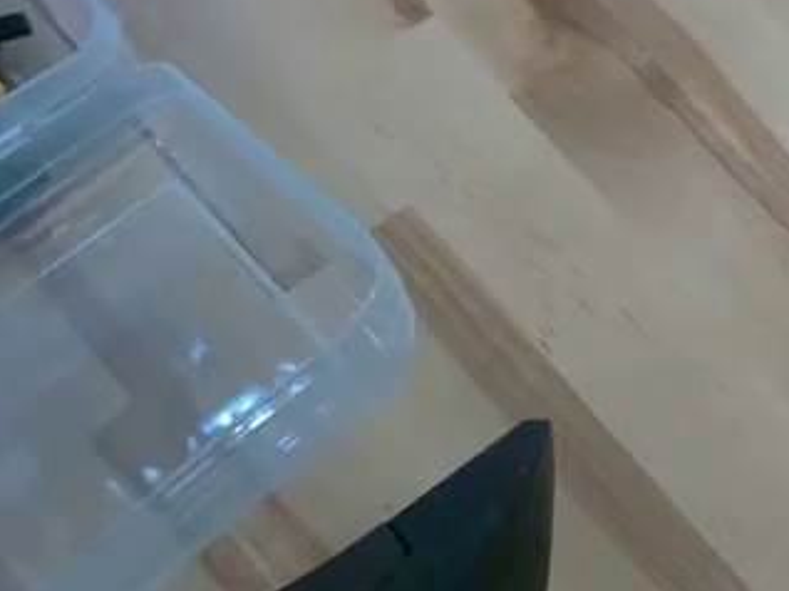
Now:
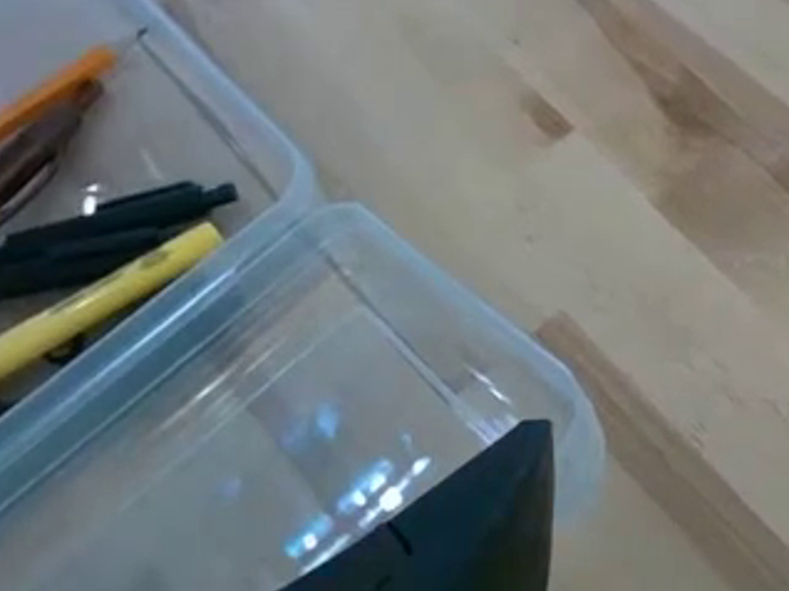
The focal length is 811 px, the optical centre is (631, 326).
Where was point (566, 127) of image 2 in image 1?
[425, 12]
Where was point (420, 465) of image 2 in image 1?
[243, 360]
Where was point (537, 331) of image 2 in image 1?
[379, 226]
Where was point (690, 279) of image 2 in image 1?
[549, 180]
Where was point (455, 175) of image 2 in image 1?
[297, 51]
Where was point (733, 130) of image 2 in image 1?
[603, 28]
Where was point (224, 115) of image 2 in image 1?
out of view
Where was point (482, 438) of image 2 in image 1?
[315, 335]
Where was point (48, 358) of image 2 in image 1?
out of view
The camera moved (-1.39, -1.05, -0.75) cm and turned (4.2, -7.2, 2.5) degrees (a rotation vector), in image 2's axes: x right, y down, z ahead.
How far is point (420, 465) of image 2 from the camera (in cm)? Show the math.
Match in image 1: (243, 360)
Lens distortion: small
Without the rotation = (243, 360) rotated by (-4.2, 7.2, -2.5) degrees = (363, 431)
Disparity in x = 363 - 420 = -57 px
Pixels from centre = 363 - 631 = -268 px
Depth = (focal length * move right - pixels from centre * move ahead) / disparity = (811 * (-1.39) - (-268) * (-0.75)) / (-57) = (-1127.29 - 201) / (-57) = -1328.29 / (-57) = 23.3 cm
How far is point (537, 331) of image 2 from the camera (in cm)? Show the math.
Match in image 1: (379, 226)
Lens distortion: small
Without the rotation = (379, 226) rotated by (-4.2, 7.2, -2.5) degrees = (486, 297)
Disparity in x = 486 - 537 = -51 px
Pixels from centre = 486 - 631 = -145 px
Depth = (focal length * move right - pixels from centre * move ahead) / disparity = (811 * (-1.39) - (-145) * (-0.75)) / (-51) = (-1127.29 - 108.75) / (-51) = -1236.04 / (-51) = 24.2 cm
